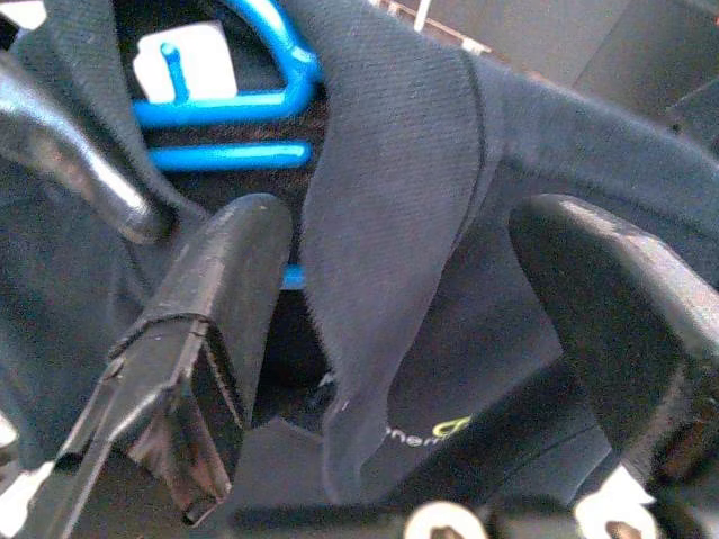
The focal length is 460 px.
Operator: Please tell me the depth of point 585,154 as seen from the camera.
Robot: 11.8 cm
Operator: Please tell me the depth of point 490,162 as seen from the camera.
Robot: 11.2 cm
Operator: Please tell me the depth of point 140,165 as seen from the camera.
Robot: 12.2 cm
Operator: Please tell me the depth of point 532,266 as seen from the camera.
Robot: 9.6 cm
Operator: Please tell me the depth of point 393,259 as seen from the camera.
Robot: 11.4 cm
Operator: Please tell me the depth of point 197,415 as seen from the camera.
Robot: 6.0 cm
